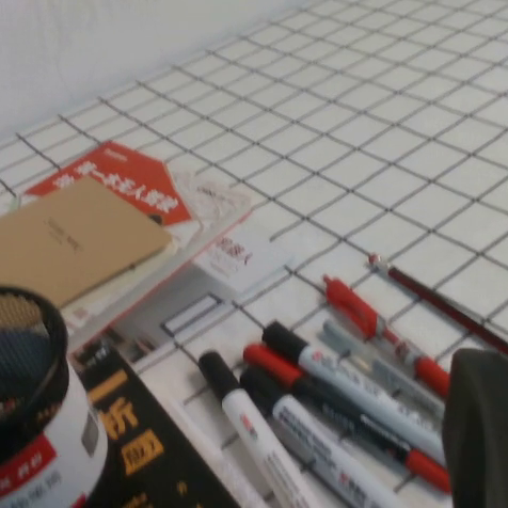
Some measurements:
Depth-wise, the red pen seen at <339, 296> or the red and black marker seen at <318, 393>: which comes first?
the red and black marker

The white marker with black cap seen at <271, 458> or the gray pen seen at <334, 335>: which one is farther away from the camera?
the gray pen

